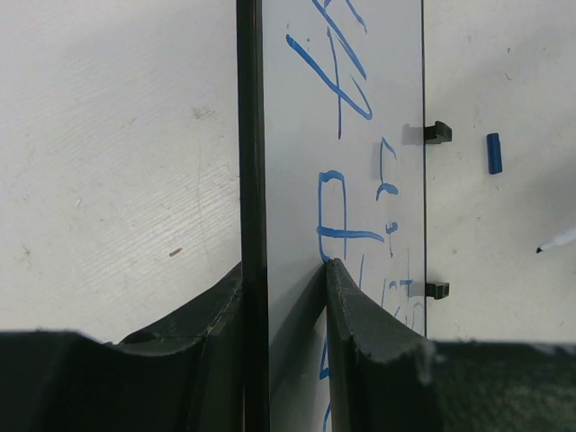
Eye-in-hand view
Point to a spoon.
I don't see any spoon in this image.
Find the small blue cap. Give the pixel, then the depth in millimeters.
493,152, 388 mm
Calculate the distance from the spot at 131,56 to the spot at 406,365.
The actual distance between the spot at 131,56 and the spot at 406,365 is close to 384 mm.
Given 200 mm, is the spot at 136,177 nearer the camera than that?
no
